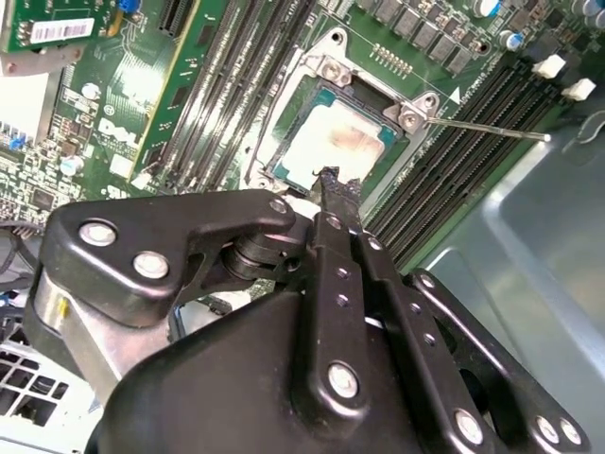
**What's the distance from my viewpoint to point (288, 34)? [centimeters] Roughly is fine. Write numbers in words.**
seventeen centimetres

**What's the distance from my viewpoint to point (218, 150)? [centimeters] Roughly is fine. Write numbers in words.**
twenty centimetres

**What's the distance from my viewpoint to point (336, 24)? [centimeters] Roughly is fine. Write numbers in words.**
seventeen centimetres

